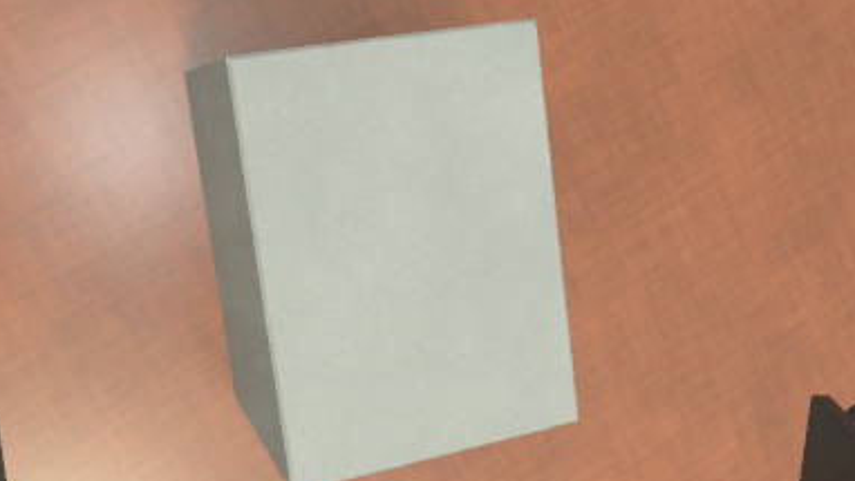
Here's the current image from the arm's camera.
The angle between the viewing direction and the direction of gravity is 22 degrees.
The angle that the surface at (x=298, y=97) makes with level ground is 0 degrees.
